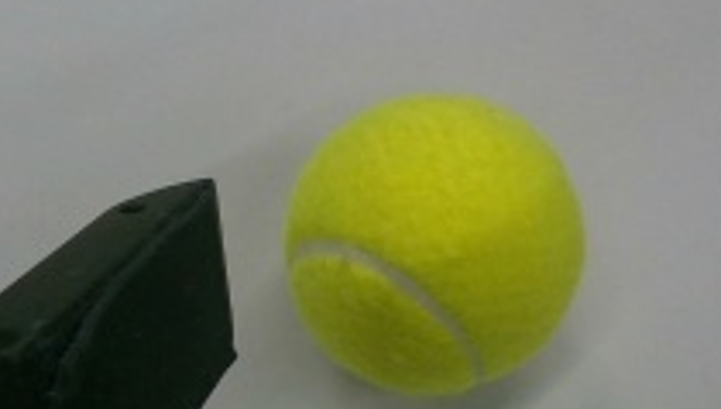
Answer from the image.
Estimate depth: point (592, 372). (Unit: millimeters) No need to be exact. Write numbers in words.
One hundred ninety-two millimetres.
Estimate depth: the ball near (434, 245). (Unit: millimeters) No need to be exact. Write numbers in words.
One hundred thirty-eight millimetres.
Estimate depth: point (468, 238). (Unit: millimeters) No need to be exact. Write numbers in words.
One hundred thirty-eight millimetres.
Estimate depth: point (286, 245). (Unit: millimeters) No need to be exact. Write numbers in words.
One hundred fifty-nine millimetres.
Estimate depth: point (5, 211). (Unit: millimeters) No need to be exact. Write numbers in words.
Two hundred five millimetres.
